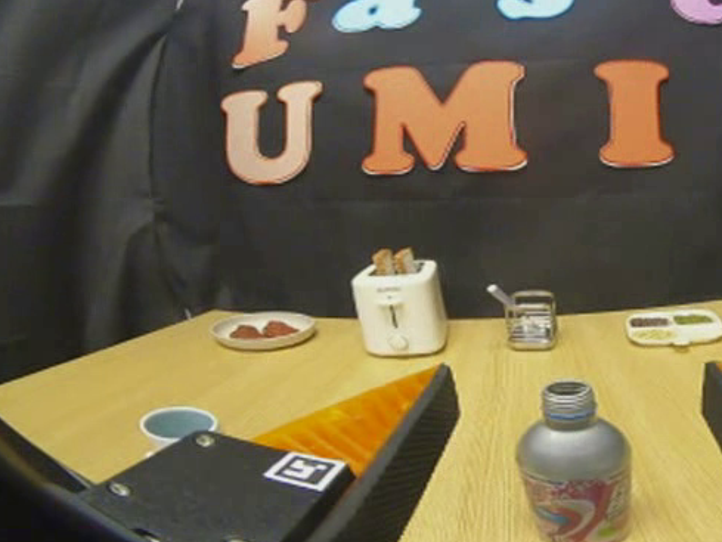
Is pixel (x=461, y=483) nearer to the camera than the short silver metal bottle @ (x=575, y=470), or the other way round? short silver metal bottle @ (x=575, y=470)
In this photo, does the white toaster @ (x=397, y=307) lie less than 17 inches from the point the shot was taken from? no
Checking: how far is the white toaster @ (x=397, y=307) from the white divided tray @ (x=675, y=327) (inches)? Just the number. 18.9
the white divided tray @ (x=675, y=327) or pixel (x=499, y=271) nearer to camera white divided tray @ (x=675, y=327)
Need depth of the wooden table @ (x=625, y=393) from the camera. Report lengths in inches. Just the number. 21.1
